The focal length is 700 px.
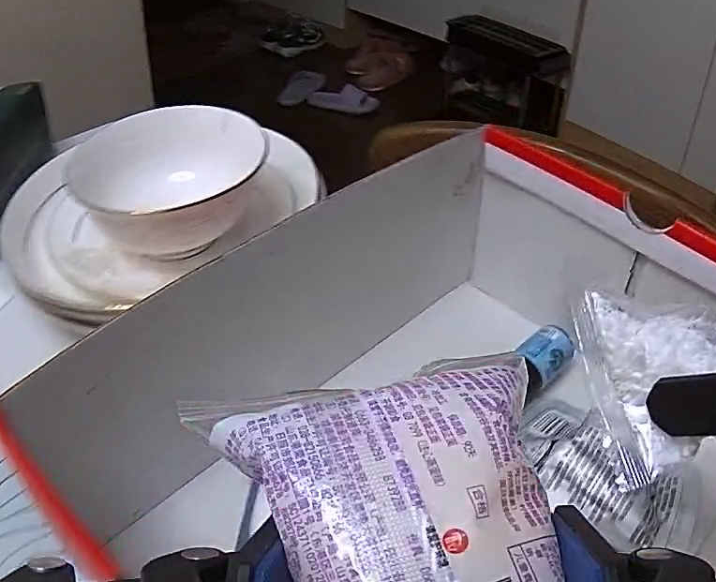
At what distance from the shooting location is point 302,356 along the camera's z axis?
0.34 meters

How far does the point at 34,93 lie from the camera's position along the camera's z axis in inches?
19.97

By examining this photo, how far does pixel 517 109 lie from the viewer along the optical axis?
209.6cm

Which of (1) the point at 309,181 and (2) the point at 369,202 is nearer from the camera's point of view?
(2) the point at 369,202

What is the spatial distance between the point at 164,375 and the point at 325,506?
0.17 metres

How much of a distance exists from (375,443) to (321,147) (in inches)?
78.69

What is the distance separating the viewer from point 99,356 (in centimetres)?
24.8

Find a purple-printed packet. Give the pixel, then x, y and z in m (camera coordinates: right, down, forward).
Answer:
(408, 515), at (0.009, 0.040, 0.122)

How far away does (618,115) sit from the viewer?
189.5 centimetres

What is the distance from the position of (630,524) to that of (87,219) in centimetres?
35.8

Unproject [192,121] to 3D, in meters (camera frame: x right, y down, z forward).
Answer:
(-0.103, -0.105, 0.418)

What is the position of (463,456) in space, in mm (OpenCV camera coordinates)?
(20, 31, 129)

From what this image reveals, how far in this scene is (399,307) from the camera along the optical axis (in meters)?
0.39

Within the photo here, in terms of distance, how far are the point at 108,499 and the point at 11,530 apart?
0.224 feet

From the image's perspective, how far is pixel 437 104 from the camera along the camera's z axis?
2288mm

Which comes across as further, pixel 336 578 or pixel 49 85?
pixel 49 85

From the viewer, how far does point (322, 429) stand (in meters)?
0.13

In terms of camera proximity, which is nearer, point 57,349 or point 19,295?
point 57,349
